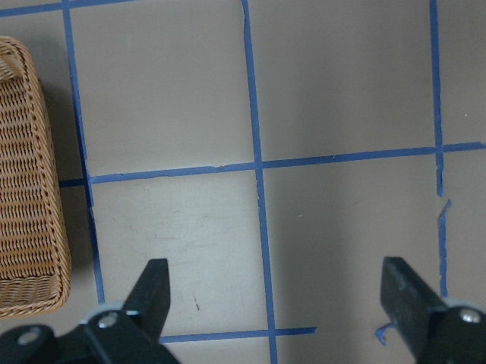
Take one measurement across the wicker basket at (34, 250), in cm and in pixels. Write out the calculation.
Physical span ≈ 29.5 cm
Edges: (35, 73), (35, 313)
Span in pixels = 313 − 73 = 240 px
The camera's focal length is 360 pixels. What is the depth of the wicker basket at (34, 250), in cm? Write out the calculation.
Distance from the camera = focal length × physical span ÷ span in pixels = 360 × 29.5 ÷ 240 = 44.2 cm
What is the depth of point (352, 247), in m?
0.483
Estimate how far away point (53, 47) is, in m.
0.475
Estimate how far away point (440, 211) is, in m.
0.474
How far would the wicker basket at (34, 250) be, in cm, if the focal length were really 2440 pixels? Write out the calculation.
Distance from the camera = focal length × physical span ÷ span in pixels = 2440 × 29.5 ÷ 240 = 299.9 cm
